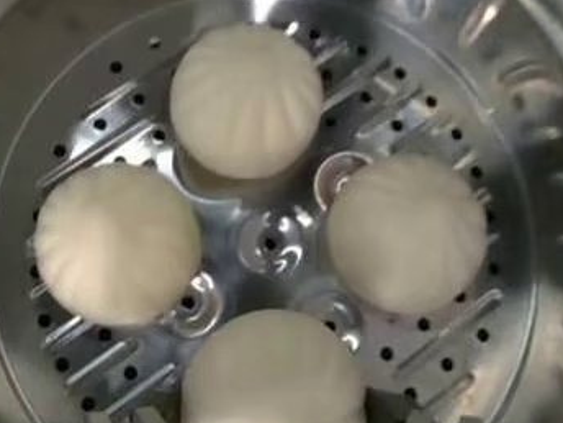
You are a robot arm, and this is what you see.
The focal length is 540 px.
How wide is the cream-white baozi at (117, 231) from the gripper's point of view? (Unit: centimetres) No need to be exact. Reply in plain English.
Around 7 cm, I'd say.

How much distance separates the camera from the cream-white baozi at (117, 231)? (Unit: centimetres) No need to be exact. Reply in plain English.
The depth is 23 cm.

